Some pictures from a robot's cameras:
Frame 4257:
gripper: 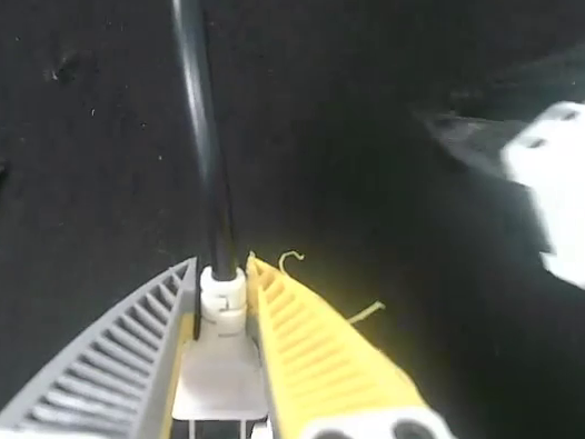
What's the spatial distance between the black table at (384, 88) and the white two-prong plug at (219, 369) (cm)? 15.5
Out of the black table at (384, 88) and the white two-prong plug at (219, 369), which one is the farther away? black table
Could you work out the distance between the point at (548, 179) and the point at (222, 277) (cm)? 8.3
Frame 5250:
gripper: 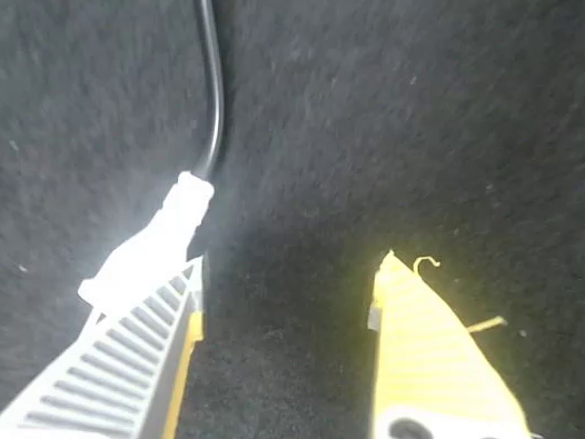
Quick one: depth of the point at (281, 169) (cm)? 12.6
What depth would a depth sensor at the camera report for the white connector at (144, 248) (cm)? 11.7
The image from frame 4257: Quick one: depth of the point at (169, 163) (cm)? 22.9
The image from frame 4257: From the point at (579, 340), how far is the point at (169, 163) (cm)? 18.3
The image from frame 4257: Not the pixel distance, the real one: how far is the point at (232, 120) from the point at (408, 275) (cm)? 10.4
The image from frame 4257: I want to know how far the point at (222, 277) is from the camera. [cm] 12.2
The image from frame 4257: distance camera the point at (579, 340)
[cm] 20.4
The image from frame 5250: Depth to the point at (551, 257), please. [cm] 14.0
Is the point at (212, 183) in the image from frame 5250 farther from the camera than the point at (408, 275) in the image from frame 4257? no
